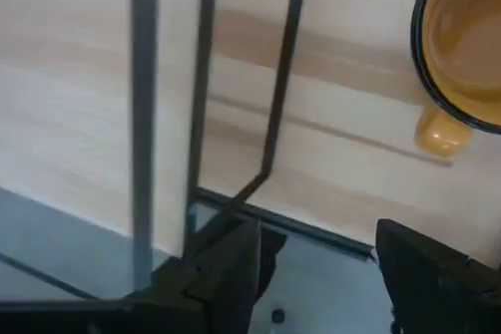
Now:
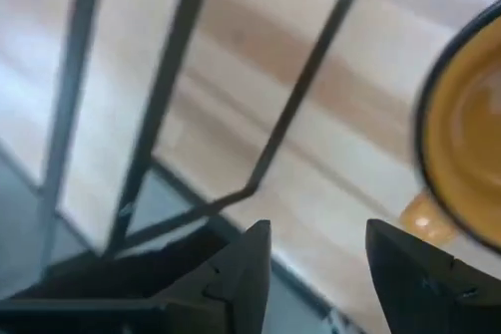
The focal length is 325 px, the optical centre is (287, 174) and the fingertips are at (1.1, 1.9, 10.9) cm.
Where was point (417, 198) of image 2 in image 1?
[421, 121]
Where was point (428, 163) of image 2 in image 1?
[437, 86]
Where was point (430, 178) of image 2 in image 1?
[441, 95]
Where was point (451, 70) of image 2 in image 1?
out of view
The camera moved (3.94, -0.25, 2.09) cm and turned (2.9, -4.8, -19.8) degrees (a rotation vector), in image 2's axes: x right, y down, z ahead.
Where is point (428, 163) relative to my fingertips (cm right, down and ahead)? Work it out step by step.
Match in image 1: (437, 86)
Lens distortion: small
With the camera's turn undone = (437, 86) rotated by (-2.9, 4.8, 19.8) degrees = (489, 162)
Parallax in x = 489 - 428 = 61 px
Pixels from centre = 489 - 287 = 202 px
Depth = (focal length * move right - pixels from centre * move ahead) / parallax = (325 * 3.94 - 202 * 2.09) / 61 = (1280.5 - 422.18) / 61 = 858.32 / 61 = 14.1 cm
Right of the camera = (x - centre x) * depth / focal length = (428 - 287) * 14.1 / 325 = 6.1 cm
Down from the camera = (y - centre y) * depth / focal length = (163 - 174) * 14.1 / 325 = -0.5 cm
From the fingertips = (right, down, depth) - fingertips = (6.1, -0.5, 14.1) - (1.1, 1.9, 10.9) = (5.0, -2.4, 3.2) cm
If I closed now, would that point be between the fingertips? no
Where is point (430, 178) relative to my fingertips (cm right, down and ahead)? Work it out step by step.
Match in image 1: (441, 95)
Lens distortion: small
With the camera's turn undone = (441, 95) rotated by (-2.9, 4.8, 19.8) degrees = (490, 172)
Parallax in x = 490 - 430 = 60 px
Pixels from centre = 490 - 287 = 203 px
Depth = (focal length * move right - pixels from centre * move ahead) / parallax = (325 * 3.94 - 203 * 2.09) / 60 = (1280.5 - 424.27) / 60 = 856.23 / 60 = 14.3 cm
Right of the camera = (x - centre x) * depth / focal length = (430 - 287) * 14.3 / 325 = 6.3 cm
Down from the camera = (y - centre y) * depth / focal length = (178 - 174) * 14.3 / 325 = 0.2 cm
From the fingertips = (right, down, depth) - fingertips = (6.3, 0.2, 14.3) - (1.1, 1.9, 10.9) = (5.2, -1.7, 3.4) cm
If I closed now, would that point be between the fingertips? no
